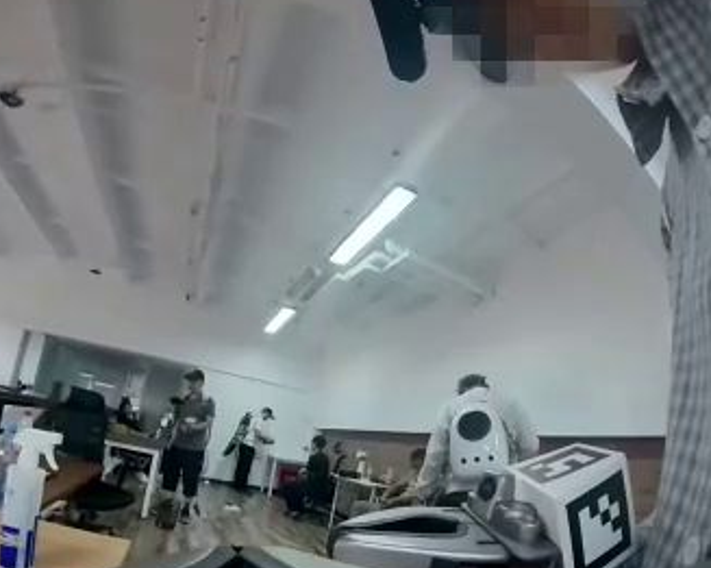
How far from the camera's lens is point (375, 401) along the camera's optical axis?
4206 millimetres

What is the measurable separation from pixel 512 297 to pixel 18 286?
7066mm

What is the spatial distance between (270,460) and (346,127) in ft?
14.835

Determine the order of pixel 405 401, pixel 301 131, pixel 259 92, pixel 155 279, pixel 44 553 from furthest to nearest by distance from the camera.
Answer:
pixel 155 279 > pixel 405 401 > pixel 301 131 > pixel 259 92 > pixel 44 553

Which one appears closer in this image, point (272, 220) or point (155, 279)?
point (272, 220)

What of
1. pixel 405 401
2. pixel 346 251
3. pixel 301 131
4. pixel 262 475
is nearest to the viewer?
pixel 301 131

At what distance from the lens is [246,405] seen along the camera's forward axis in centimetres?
476.6

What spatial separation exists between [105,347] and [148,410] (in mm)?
1312

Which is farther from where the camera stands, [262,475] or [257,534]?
[262,475]

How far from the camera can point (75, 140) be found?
2.738 metres

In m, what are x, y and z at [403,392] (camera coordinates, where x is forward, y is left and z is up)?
(3.882, -0.609, -1.247)

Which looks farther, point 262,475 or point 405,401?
point 262,475

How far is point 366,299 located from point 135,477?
12.358ft

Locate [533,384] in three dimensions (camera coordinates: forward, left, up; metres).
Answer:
(2.695, -1.515, -0.730)

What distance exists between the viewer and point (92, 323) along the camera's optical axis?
13.869 ft

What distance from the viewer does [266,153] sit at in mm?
3011

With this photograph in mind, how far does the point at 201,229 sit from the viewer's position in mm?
3630

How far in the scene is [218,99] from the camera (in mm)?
2296

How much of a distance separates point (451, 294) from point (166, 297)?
14.325 ft

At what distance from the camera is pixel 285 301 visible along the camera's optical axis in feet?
14.297

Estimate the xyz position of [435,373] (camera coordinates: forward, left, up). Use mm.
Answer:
(3638, -905, -927)

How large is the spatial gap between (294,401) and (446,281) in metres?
3.139

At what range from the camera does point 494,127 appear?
247.6cm
